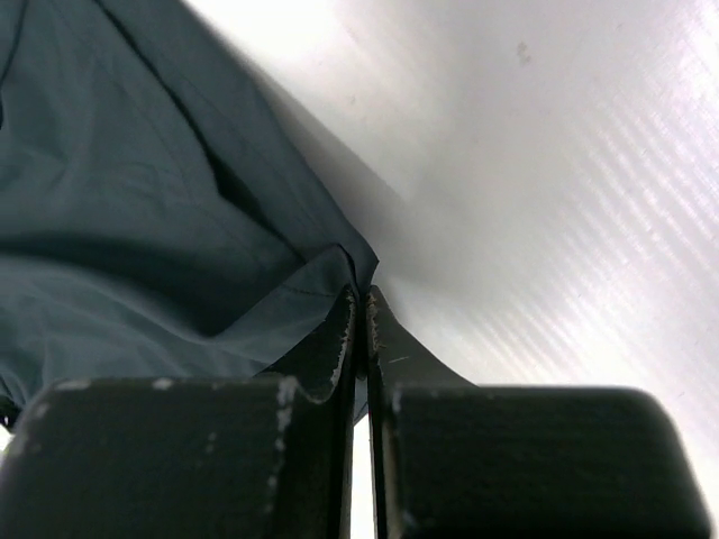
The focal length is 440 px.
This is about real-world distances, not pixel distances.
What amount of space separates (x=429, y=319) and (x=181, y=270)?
4.26 inches

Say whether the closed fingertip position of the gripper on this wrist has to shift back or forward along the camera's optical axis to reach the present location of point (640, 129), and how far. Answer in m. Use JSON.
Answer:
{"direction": "back", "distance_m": 0.026}

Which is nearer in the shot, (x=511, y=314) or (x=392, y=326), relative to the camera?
(x=392, y=326)

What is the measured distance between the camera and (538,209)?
144mm

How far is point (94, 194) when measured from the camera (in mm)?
186

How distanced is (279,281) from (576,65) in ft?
0.409

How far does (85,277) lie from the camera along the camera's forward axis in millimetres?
202

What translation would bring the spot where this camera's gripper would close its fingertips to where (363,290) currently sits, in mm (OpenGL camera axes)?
(2, 7, -15)

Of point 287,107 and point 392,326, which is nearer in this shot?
point 392,326

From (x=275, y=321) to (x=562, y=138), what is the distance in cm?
12.5

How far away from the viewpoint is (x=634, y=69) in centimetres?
11.8

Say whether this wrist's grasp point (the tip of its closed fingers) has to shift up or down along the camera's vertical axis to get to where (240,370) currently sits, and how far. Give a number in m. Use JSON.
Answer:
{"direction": "down", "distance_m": 0.034}

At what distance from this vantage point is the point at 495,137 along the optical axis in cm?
14.1

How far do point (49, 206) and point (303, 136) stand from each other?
0.122 meters

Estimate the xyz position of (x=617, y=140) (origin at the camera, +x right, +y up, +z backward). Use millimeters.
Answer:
(75, 35, -127)

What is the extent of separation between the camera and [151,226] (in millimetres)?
184

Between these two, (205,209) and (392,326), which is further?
(205,209)

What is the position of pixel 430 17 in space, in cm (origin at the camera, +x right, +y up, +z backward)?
(2.2, 7.6, -13.5)

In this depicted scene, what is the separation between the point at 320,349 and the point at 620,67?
11.1 cm

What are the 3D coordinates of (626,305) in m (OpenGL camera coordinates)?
(0.089, -0.015, -0.145)

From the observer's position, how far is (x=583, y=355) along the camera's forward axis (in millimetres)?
159

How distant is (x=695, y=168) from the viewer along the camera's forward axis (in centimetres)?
12.1

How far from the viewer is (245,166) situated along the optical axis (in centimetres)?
16.2

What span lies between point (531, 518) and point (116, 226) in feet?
0.662

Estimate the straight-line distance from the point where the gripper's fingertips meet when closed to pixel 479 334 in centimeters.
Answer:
5.6
